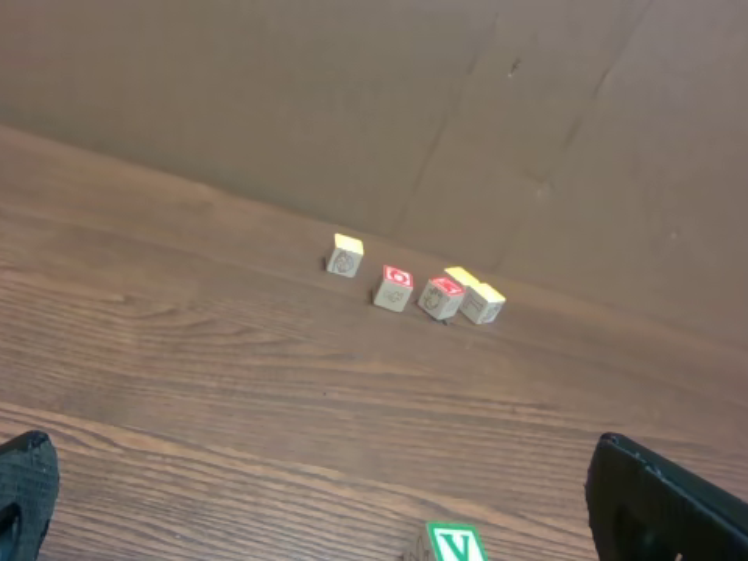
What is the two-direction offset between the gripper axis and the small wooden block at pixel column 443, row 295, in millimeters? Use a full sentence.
The in-plane displacement from the gripper axis to the small wooden block at pixel column 443, row 295 amounts to 125 mm right and 157 mm down.
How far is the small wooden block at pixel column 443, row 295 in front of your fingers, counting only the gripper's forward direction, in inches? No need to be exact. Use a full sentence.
The small wooden block at pixel column 443, row 295 lies ahead of the gripper tips, along the gripper axis, by 15 in.
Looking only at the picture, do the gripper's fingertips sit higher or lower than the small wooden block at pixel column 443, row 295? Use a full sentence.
In the picture, the gripper's fingertips appear lower than the small wooden block at pixel column 443, row 295.
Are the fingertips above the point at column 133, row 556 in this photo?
Yes.
